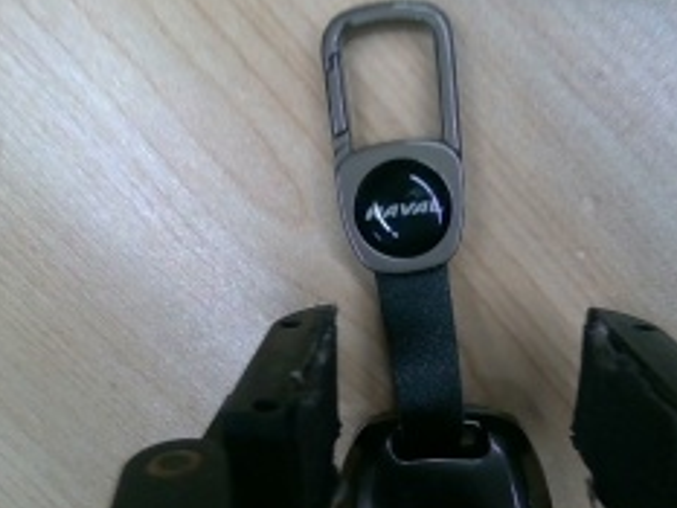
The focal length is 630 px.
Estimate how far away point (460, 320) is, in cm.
11.5
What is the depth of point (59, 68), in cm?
10.7
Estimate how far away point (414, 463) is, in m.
0.089
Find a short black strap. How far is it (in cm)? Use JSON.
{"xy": [416, 300], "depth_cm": 9.0}
